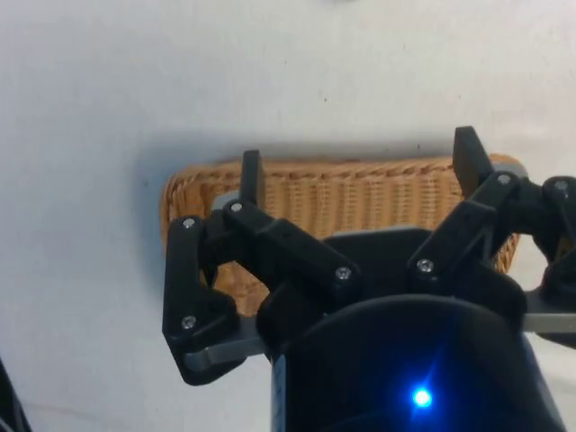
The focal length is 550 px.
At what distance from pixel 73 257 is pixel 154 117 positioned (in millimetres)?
172

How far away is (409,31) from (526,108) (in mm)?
127

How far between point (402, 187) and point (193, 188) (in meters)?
0.185

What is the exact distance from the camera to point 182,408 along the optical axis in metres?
0.675

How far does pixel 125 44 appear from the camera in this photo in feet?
1.338

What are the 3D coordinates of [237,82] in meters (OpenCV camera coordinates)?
(-0.041, -0.113, 0.431)

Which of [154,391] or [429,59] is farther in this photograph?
[154,391]

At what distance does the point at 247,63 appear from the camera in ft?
1.383

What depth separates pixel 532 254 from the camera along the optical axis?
559mm

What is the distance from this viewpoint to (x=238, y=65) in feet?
1.385

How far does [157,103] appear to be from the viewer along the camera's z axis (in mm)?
436

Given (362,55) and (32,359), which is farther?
(32,359)

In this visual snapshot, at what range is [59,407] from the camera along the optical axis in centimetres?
65.7

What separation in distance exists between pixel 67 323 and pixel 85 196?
165 mm

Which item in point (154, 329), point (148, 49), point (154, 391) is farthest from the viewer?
point (154, 391)

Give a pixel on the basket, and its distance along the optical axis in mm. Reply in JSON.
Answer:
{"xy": [343, 203], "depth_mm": 494}

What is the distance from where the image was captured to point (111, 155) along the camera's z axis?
1.515 ft

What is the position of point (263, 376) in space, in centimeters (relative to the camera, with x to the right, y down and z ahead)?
(-3.1, 17.9, 65.0)
